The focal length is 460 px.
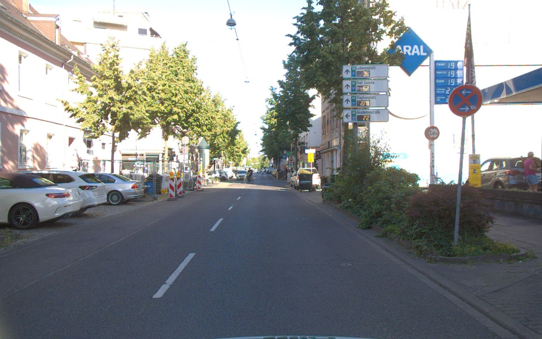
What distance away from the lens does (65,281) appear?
21.9 feet

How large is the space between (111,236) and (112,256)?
9.68ft

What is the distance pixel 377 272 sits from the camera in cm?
703

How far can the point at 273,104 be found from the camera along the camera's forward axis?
45070 mm

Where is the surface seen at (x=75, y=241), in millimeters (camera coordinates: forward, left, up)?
(10358, 4540, -1622)

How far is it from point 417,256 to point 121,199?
49.5 ft

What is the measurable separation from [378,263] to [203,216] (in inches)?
343

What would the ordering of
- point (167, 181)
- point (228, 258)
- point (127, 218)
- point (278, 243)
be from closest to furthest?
point (228, 258)
point (278, 243)
point (127, 218)
point (167, 181)

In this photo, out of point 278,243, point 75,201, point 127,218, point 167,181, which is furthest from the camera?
point 167,181

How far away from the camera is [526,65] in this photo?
102 feet

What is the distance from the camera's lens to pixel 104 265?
756 centimetres

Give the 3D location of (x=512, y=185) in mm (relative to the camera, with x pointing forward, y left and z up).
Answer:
(15910, -8261, -620)

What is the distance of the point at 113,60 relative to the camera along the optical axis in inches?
906

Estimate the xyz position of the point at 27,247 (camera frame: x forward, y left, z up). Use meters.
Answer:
(9.74, 5.30, -1.64)

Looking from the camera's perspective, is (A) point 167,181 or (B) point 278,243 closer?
(B) point 278,243

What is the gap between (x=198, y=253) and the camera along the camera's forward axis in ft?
27.9

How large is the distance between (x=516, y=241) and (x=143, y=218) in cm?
1098

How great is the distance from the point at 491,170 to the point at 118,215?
45.7ft

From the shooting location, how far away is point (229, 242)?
9771mm

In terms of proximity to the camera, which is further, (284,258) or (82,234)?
(82,234)

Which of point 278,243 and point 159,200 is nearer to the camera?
point 278,243

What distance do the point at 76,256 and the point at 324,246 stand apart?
482 centimetres

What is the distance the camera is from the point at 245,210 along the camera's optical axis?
17675mm
